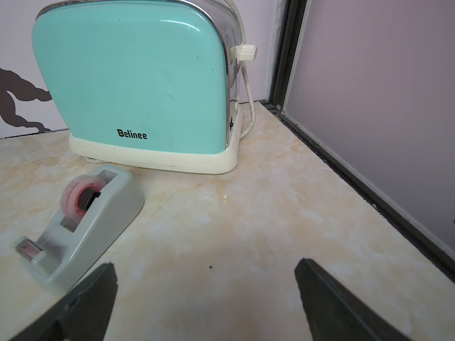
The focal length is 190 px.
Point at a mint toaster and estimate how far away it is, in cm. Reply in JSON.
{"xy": [133, 83], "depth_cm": 22.5}
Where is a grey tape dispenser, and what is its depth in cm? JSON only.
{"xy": [83, 224], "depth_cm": 18.6}
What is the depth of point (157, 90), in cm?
22.3
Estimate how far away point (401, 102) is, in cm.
23.5
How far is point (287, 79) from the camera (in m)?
0.452
